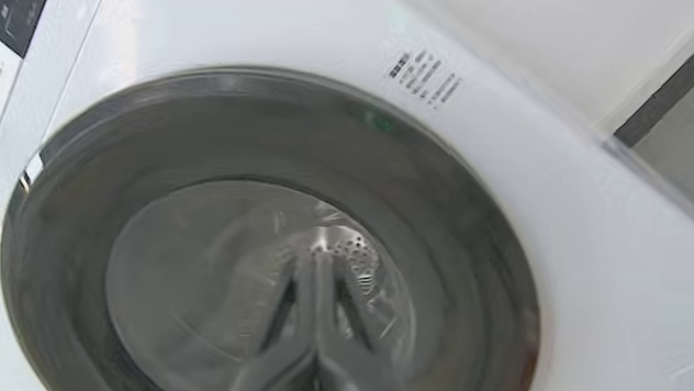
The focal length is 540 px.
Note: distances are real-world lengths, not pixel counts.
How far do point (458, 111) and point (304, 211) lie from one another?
0.16 meters

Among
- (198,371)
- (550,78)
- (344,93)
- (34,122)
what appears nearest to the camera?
(344,93)

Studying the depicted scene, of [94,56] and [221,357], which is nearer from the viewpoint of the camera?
[94,56]

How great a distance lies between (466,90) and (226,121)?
0.575 feet

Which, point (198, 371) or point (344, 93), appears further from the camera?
point (198, 371)

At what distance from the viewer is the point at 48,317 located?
1.634 feet

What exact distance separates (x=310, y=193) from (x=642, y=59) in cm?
77.0

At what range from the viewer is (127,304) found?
1.754 feet

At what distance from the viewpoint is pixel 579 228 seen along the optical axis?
0.45m

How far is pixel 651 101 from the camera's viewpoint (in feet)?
3.23

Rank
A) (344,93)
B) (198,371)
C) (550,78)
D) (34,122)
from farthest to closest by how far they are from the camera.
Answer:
(550,78) > (198,371) > (34,122) > (344,93)

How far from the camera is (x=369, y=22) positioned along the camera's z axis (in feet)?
1.29

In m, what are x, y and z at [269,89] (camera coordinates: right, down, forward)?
(-0.054, -0.073, 0.376)

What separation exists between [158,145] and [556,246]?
0.33 m

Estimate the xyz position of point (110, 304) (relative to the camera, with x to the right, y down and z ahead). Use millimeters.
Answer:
(-242, 110, 529)

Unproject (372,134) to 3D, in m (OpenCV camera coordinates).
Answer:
(0.017, -0.043, 0.390)

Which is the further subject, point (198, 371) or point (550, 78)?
point (550, 78)

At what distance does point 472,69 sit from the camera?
1.321 feet

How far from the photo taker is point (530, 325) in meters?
0.45

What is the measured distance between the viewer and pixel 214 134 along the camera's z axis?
404 millimetres

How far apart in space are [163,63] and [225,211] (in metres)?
0.14

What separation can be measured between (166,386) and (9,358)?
17.6cm

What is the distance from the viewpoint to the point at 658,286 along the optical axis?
46.8 cm
